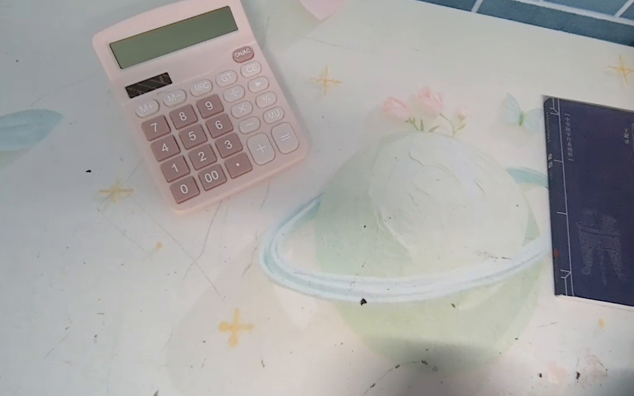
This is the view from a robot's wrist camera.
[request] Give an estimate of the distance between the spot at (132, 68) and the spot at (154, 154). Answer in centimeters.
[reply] Around 6.7 centimeters.
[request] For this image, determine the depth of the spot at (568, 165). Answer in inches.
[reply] 13.4 inches.
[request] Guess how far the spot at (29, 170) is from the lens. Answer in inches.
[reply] 12.2 inches.
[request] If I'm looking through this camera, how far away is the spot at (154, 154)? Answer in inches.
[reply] Approximately 11.7 inches.
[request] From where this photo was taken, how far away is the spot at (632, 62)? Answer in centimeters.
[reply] 39.9 centimeters, roughly.
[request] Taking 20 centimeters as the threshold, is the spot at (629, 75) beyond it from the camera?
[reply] Yes
